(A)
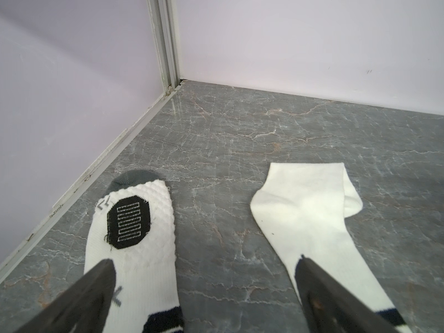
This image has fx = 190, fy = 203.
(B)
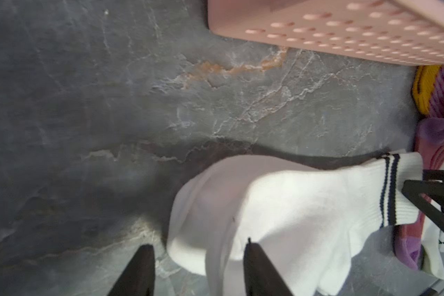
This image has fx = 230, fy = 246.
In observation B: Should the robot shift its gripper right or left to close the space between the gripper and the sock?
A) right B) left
A
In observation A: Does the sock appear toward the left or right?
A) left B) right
A
